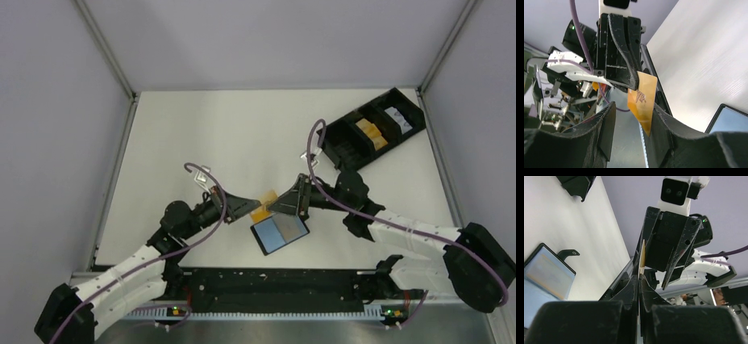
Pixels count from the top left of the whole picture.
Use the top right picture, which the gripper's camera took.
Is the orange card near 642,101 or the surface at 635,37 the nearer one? The orange card near 642,101.
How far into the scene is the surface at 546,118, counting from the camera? 315.1 centimetres.
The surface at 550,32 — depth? 64.0 centimetres.
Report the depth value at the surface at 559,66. 43.0 centimetres.
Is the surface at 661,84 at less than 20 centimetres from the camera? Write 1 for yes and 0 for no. 0
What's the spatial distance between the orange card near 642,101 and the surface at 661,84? 33.4 centimetres.
